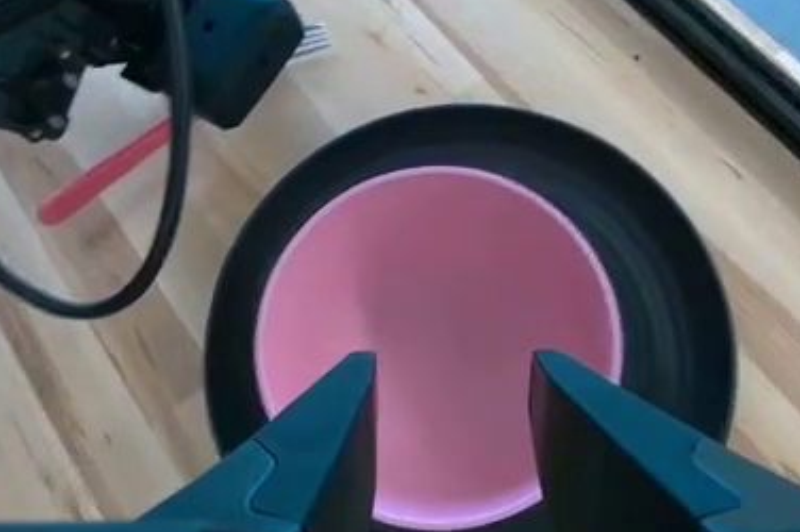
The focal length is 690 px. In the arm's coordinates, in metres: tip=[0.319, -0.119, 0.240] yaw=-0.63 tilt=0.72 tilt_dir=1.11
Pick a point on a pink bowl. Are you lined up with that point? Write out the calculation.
Pink bowl: pixel (435, 337)
Spot straight below the gripper: (485, 467)
Error right in the picture: about -0.023 m
Error up in the picture: about 0.064 m
Picture right, in the arm's axes = (cos(yaw), sin(yaw)) = (cos(-0.63), sin(-0.63)) = (0.808, -0.589)
Picture up, in the arm's axes = (-sin(yaw), cos(yaw)) = (0.589, 0.808)
Move = error right * picture right + error up * picture up = -0.023 * (0.808, -0.589) + 0.064 * (0.589, 0.808) = (0.019, 0.065) m
Goal = tip + move = (0.319, -0.119) + (0.019, 0.065) = (0.338, -0.054) m
Length of the move = sqrt(0.019^2 + 0.065^2) = 0.068 m
Lined up (within 0.02 m)? 0.068 >= 0.02, so no
